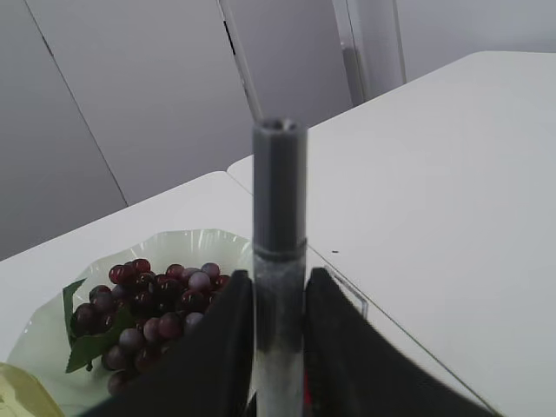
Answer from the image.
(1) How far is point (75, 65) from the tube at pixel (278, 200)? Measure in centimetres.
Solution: 111.3 cm
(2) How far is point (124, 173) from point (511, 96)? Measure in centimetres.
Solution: 92.8 cm
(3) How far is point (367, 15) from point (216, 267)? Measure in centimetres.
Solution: 106.0 cm
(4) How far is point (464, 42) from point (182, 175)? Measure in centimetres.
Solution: 78.2 cm
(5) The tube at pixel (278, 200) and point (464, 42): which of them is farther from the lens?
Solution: point (464, 42)
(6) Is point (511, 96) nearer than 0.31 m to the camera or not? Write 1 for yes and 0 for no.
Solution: 0
